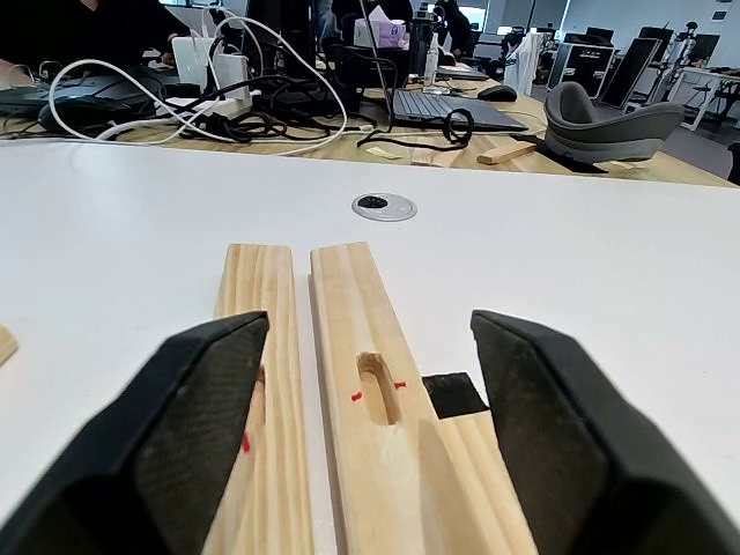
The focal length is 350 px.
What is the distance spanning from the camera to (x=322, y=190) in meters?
0.34

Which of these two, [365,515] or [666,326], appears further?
[666,326]

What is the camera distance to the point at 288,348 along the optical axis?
14.8 centimetres

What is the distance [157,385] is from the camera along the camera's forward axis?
6.1 cm

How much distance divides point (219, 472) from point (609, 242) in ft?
1.08

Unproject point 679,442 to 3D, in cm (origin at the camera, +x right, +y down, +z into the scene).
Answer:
(13.4, 6.2, 15.0)

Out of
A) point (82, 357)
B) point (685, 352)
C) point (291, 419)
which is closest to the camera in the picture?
point (291, 419)

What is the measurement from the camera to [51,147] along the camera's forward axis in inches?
15.20

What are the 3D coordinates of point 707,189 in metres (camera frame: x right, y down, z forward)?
(0.410, -0.132, 0.421)

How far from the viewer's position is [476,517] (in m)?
0.10

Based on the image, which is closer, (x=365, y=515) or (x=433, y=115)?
(x=365, y=515)

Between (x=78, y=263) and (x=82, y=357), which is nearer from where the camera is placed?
(x=82, y=357)

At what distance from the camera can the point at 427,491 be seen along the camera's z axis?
10.6cm

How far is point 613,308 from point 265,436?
0.22 meters

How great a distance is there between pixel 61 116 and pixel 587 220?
2.078 feet

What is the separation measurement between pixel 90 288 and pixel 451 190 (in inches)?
12.12

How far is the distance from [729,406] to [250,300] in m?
0.24

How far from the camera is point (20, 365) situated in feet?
0.51

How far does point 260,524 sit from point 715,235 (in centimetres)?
43.3

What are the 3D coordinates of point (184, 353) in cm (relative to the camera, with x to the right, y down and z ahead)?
(-3.6, 1.1, 6.8)

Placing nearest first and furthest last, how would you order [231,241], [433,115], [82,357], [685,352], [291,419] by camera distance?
[291,419], [82,357], [685,352], [231,241], [433,115]

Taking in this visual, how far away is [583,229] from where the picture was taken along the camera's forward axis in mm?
307

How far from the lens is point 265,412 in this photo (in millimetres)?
125
